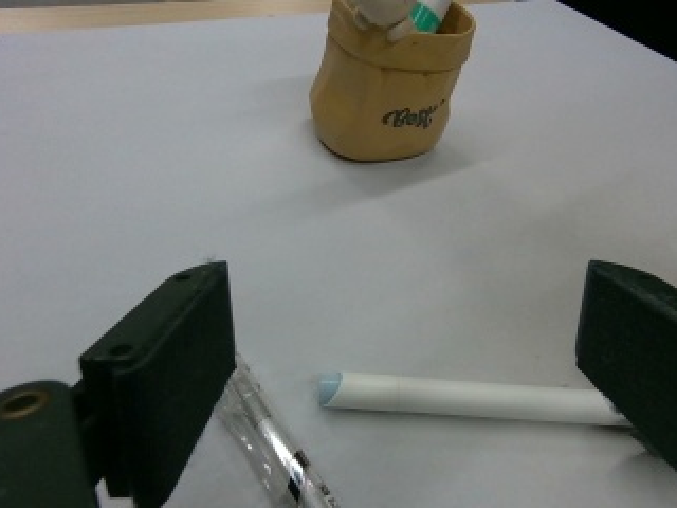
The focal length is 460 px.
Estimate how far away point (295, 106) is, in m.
0.30
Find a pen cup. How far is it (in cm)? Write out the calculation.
Location: (383, 81)
Edge pixels: (322, 61), (452, 92)
Apparent size = sqrt((452 - 322)**2 + (92 - 61)**2) = 134 px
Actual size ~ 7.4 cm
Distance = focal length * actual size / apparent size = 460 * 7.4 / 134 = 25.4 cm
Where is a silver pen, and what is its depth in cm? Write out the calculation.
Location: (250, 420)
Edge pixels: (251, 456), (286, 433)
Apparent size = sqrt((286 - 251)**2 + (456 - 433)**2) = 42 px
Actual size ~ 1.4 cm
Distance = focal length * actual size / apparent size = 460 * 1.4 / 42 = 15.3 cm
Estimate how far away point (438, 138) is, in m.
0.29
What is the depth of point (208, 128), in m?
0.27
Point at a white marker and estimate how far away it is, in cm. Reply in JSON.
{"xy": [352, 390], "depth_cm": 16.1}
